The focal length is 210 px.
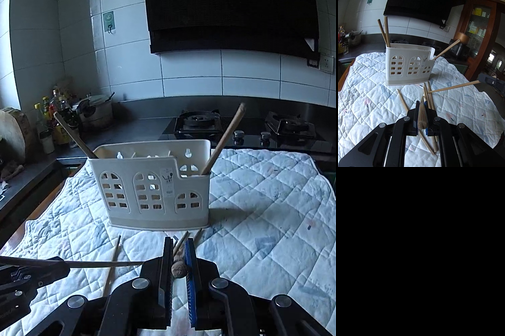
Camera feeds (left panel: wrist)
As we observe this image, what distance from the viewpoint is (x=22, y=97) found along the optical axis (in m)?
0.852

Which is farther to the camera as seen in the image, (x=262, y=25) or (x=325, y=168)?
(x=262, y=25)

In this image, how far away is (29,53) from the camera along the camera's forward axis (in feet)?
2.724

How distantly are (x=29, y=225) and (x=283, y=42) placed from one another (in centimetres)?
125.1

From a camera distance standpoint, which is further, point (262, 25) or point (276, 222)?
point (262, 25)

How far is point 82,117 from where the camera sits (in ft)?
3.448

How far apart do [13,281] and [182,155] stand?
30.6cm

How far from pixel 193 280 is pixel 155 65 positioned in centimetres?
117.4

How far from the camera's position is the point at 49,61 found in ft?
3.286

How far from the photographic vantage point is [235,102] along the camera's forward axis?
1.052 metres

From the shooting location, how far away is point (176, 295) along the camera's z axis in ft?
0.791

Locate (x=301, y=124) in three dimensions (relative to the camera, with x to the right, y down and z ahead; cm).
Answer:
(59.1, -21.3, 77.2)

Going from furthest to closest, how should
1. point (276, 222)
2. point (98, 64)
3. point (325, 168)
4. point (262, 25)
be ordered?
point (98, 64) > point (262, 25) > point (325, 168) > point (276, 222)

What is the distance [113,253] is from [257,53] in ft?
3.686

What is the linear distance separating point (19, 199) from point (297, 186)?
2.894 ft

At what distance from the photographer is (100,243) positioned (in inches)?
13.41

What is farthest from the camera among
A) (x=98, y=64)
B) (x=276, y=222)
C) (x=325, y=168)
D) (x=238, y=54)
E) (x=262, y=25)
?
(x=98, y=64)

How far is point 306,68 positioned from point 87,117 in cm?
119.2

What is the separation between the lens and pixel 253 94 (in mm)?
1028

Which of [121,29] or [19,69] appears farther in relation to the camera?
[121,29]

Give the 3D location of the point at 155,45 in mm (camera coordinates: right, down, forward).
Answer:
(-71, -650, 951)

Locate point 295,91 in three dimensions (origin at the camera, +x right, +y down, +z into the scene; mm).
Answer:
(704, -455, 951)

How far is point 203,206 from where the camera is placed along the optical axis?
0.336m
